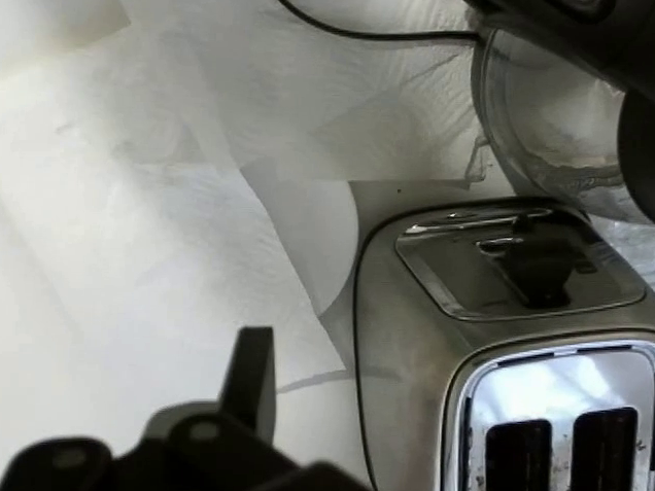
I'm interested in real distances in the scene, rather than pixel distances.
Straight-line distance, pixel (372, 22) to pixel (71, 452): 17 inches.
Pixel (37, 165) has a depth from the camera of 20 inches.
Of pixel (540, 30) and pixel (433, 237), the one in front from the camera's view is pixel (540, 30).
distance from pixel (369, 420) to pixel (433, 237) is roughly 6 inches
